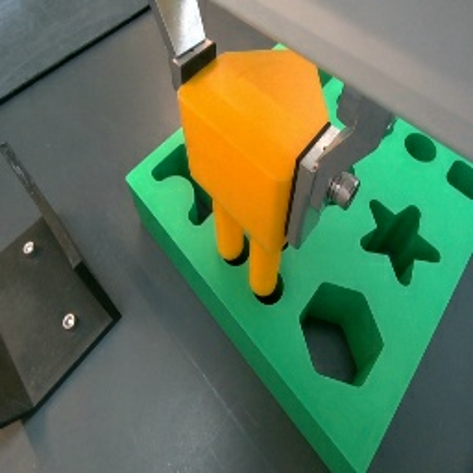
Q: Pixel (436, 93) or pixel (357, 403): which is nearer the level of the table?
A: pixel (357, 403)
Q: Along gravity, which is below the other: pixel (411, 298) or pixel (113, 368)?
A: pixel (113, 368)
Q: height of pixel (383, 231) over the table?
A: around 3.0 centimeters
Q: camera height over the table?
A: around 23.3 centimeters
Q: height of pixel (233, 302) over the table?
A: around 4.9 centimeters
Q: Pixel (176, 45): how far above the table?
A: around 15.8 centimeters
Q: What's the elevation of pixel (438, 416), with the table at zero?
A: around 0.0 centimeters
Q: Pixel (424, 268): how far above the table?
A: around 4.9 centimeters
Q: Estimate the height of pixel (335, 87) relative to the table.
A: around 4.9 centimeters
